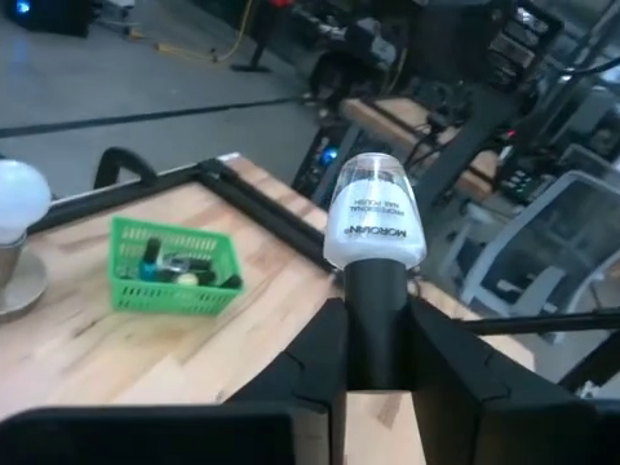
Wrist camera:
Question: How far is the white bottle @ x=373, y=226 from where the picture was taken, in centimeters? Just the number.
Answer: 10.7

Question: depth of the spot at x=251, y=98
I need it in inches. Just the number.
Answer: 163.5

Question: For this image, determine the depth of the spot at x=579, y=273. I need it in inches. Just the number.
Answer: 65.0

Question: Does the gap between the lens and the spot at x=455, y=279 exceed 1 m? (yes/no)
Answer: yes

